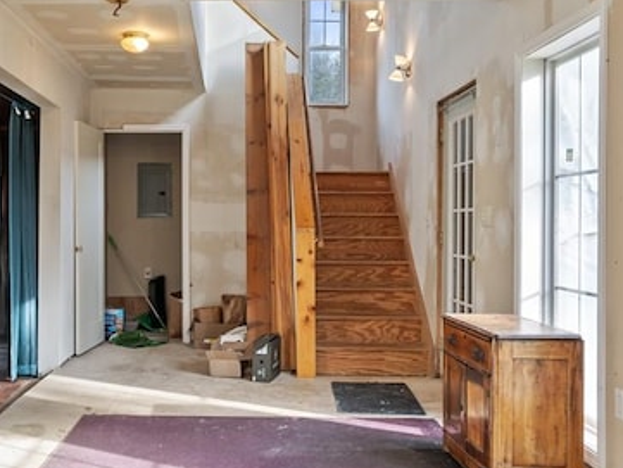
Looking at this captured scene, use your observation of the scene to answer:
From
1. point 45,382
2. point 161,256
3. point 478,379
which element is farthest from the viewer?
point 161,256

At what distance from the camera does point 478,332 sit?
3.13m

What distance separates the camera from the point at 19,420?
3.83 m

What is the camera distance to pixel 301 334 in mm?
5232

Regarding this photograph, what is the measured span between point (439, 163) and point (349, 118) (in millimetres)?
3140

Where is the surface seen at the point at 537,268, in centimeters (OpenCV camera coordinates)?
(118, 19, 370)

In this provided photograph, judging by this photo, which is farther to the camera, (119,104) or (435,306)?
(119,104)

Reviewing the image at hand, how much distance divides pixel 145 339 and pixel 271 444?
11.1ft

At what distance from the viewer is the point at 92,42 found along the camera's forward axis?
4905 millimetres

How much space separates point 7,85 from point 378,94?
4784 mm

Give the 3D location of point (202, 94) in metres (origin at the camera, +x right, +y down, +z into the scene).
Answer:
(-1.14, -1.46, 6.83)

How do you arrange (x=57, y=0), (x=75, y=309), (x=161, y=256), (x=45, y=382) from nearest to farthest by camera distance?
(x=57, y=0) < (x=45, y=382) < (x=75, y=309) < (x=161, y=256)

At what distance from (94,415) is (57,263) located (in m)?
1.72

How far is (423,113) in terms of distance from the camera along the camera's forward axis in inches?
229

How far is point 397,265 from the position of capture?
6.18 m

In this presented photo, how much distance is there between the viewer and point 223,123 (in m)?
6.89

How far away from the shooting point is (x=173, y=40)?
16.4 ft

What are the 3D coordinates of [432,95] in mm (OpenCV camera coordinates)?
(946, -1103, 5519)

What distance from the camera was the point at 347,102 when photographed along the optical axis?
8394 millimetres

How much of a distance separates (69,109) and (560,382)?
14.7ft

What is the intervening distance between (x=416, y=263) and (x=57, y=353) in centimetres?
321

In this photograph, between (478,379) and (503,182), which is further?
(503,182)

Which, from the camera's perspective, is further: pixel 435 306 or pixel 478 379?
pixel 435 306
